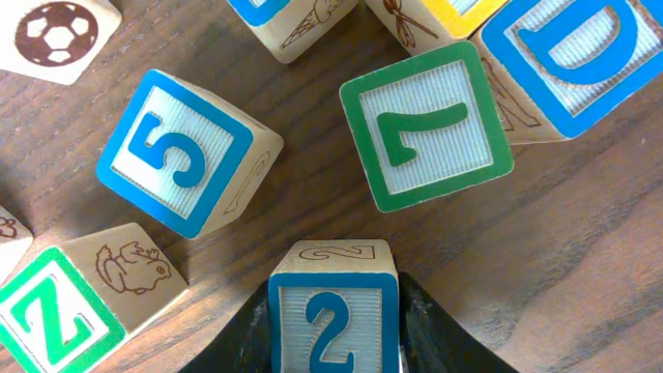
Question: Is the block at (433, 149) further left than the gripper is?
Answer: No.

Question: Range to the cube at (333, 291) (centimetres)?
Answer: 7.6

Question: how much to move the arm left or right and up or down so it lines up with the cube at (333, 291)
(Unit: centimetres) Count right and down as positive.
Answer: [0.1, -1.7]

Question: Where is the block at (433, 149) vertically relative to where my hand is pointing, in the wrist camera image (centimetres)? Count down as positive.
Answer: -4.8

